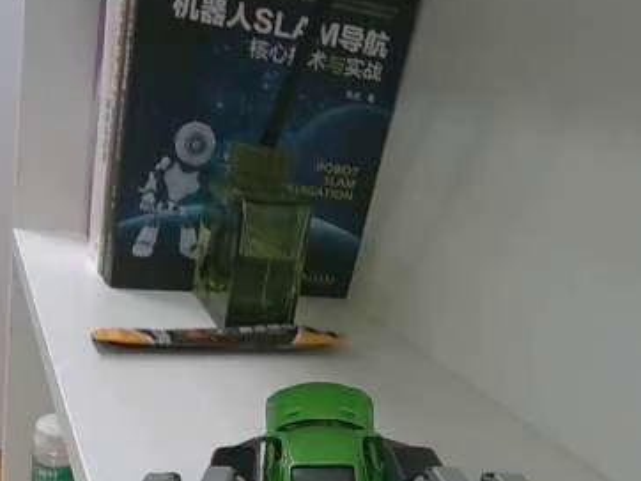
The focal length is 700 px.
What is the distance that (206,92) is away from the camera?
19.11 inches

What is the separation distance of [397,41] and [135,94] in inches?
7.55

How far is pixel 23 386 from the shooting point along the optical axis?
59.0cm

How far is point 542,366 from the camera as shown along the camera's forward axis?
38.3 centimetres

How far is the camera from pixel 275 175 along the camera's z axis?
44.9cm

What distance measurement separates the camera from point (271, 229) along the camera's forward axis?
0.430m

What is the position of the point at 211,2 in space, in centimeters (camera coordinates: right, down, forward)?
(-7.2, -15.6, 46.9)

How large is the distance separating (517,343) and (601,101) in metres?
0.138

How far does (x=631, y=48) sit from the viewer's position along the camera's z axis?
0.353 meters

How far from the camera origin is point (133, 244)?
48.5 cm

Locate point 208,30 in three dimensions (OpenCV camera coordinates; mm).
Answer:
(-76, -139, 474)

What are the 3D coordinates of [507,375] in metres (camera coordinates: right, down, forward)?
(0.109, 0.080, 0.405)

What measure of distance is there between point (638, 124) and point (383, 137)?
22.3 centimetres

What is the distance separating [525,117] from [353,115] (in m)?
0.150

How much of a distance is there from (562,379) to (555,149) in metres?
0.125

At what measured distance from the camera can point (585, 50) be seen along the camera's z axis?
1.240 ft

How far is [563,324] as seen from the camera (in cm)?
37.2

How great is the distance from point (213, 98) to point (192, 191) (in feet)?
0.218
